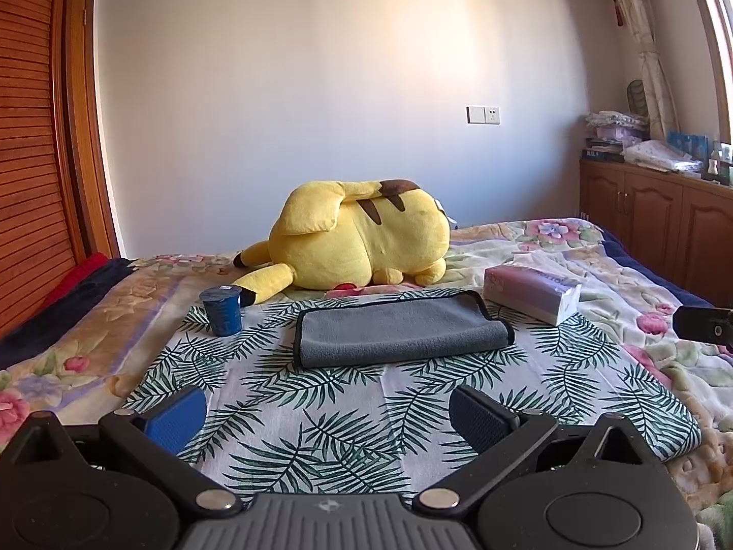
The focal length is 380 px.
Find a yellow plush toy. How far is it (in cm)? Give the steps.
Pixel: (333, 234)
Endpoints: (333, 181), (344, 283)
Apparent size = sqrt((344 - 333)**2 + (283 - 181)**2) = 103 px
True size ~ 21.6 cm
Depth = focal length * true size / apparent size = 380 * 21.6 / 103 = 79.7 cm
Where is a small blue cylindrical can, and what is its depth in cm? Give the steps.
Pixel: (220, 300)
Endpoints: (220, 286), (221, 336)
Apparent size = sqrt((221 - 220)**2 + (336 - 286)**2) = 50 px
True size ~ 8.0 cm
Depth = focal length * true size / apparent size = 380 * 8.0 / 50 = 60.8 cm
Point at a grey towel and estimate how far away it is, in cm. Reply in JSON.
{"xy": [423, 328], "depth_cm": 53.0}
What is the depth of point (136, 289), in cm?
77.3
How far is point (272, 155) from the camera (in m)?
1.679
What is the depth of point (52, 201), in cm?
71.1
